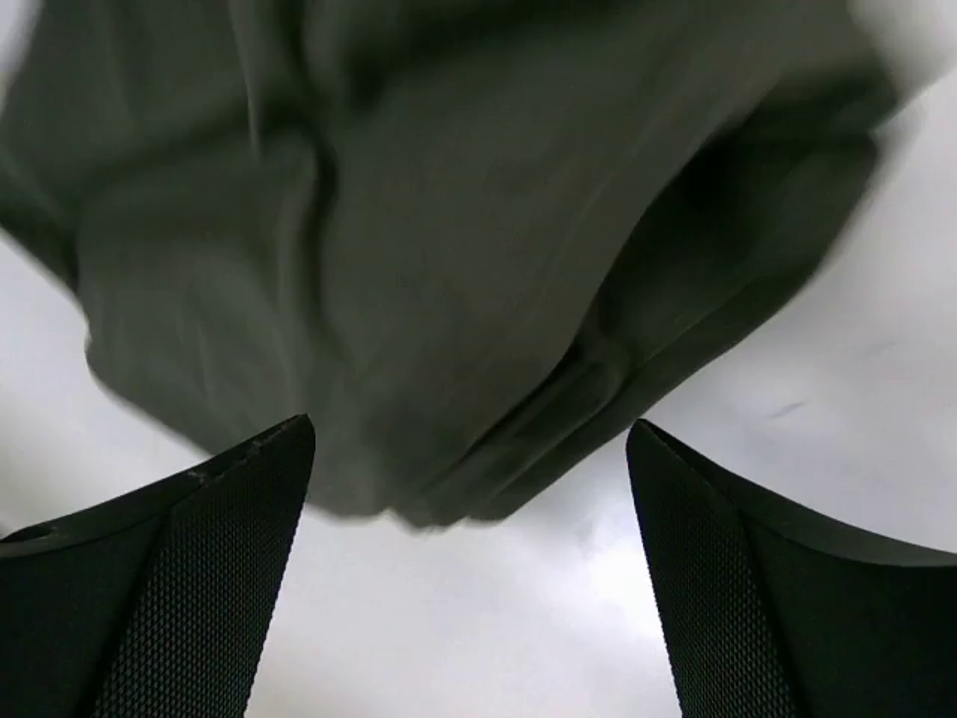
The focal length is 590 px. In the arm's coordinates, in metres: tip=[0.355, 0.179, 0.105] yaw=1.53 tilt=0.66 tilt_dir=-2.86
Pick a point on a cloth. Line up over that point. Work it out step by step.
Cloth: at (456, 231)
Spot straight below the gripper: (512, 373)
Offset right in the picture ≈ -0.020 m
Offset up in the picture ≈ 0.046 m
Picture right, in the arm's axes = (cos(yaw), sin(yaw)) = (cos(1.53), sin(1.53)) = (0.041, 0.999)
Picture up, in the arm's axes = (-sin(yaw), cos(yaw)) = (-0.999, 0.041)
Move = offset right × picture right + offset up × picture up = -0.020 × (0.041, 0.999) + 0.046 × (-0.999, 0.041) = (-0.047, -0.018) m
Goal = tip + move = (0.355, 0.179) + (-0.047, -0.018) = (0.308, 0.161) m
Distance to move = √((-0.047)² + (-0.018)²) = 0.050 m
Lined up before the move (within 0.02 m)? 0.050 ≥ 0.02, so no
